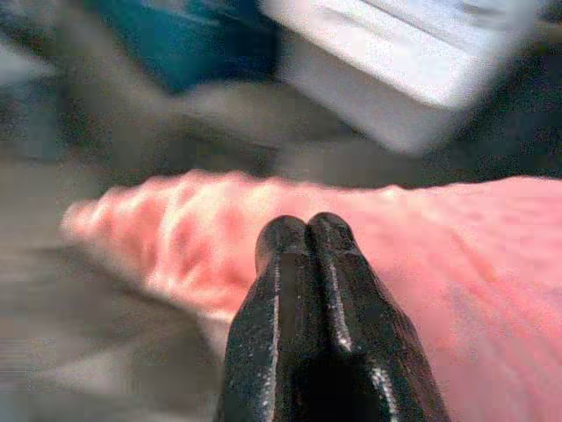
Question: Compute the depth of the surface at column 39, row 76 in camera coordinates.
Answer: I'd say 87.5 centimeters.

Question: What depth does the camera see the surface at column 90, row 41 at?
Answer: Around 84.9 centimeters.

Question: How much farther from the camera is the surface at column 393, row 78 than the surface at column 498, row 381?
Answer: Around 42.6 centimeters, I think.

